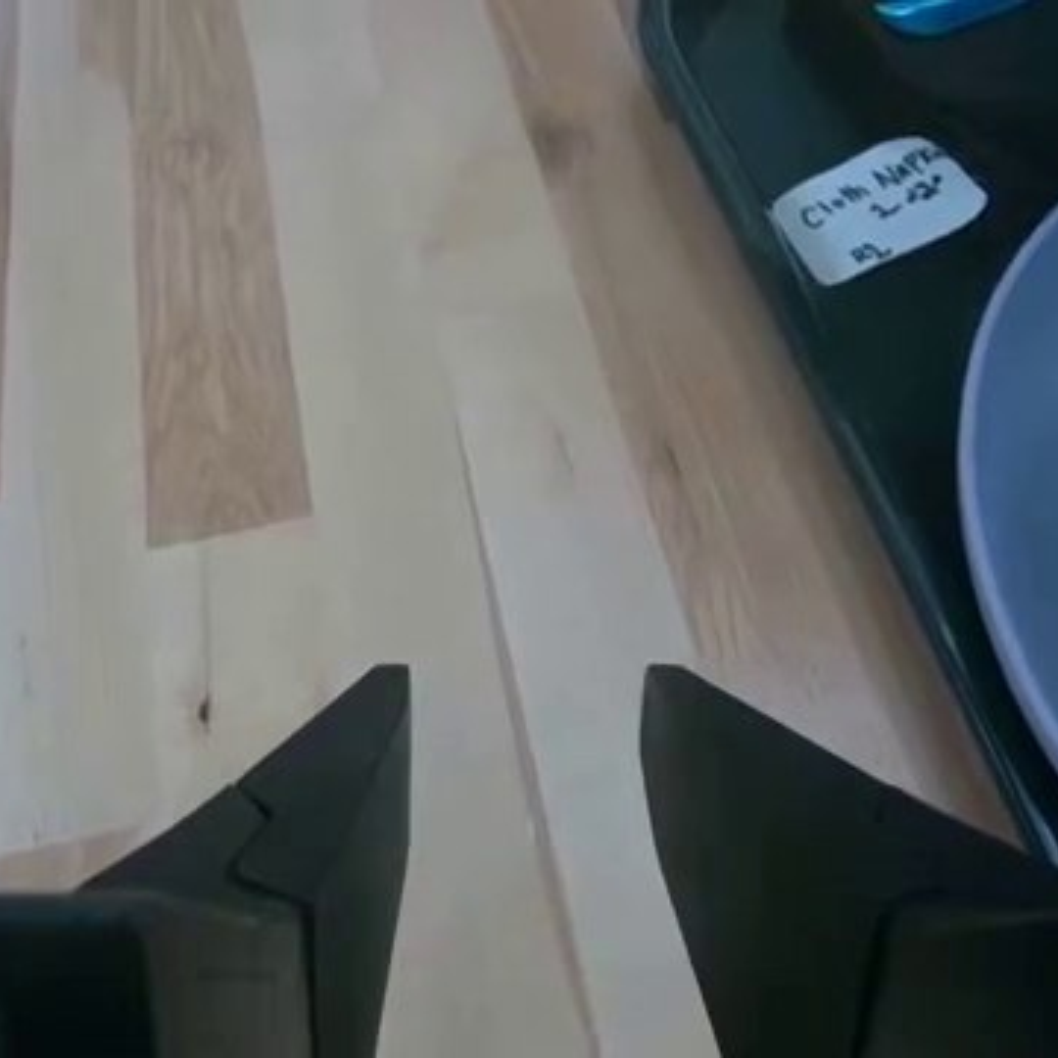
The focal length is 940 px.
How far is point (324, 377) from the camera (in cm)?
27.9
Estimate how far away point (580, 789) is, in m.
0.21
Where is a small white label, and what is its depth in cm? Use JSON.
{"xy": [897, 195], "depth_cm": 26.8}
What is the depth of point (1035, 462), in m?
0.21
